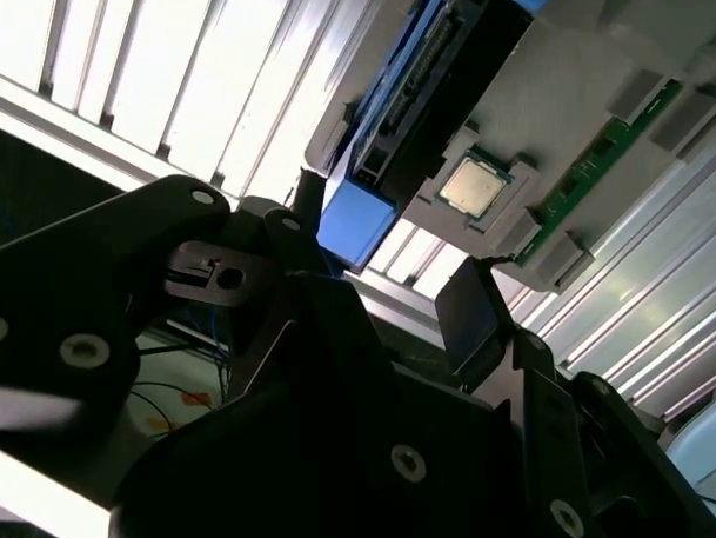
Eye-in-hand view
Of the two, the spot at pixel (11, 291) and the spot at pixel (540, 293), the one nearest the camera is the spot at pixel (11, 291).
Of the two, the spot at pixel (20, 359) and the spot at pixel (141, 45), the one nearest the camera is the spot at pixel (20, 359).
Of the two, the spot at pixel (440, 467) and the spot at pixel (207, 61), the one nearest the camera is the spot at pixel (440, 467).
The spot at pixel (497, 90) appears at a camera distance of 277 millimeters.
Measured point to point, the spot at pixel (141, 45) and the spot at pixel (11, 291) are 271 millimeters apart.
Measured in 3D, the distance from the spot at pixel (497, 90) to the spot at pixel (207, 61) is 177 millimeters.
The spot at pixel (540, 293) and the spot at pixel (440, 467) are 319 millimeters apart.
